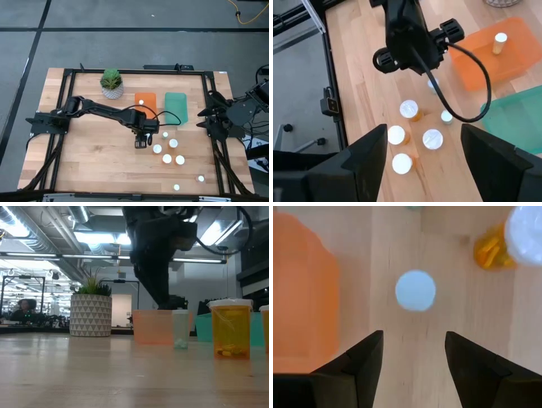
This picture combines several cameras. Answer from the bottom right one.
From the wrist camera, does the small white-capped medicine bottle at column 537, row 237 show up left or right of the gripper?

right

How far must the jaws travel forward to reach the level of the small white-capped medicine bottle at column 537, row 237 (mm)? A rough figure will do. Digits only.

20

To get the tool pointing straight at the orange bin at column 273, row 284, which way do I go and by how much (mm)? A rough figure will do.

136 left; 16 up

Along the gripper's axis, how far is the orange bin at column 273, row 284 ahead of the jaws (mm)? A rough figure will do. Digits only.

81

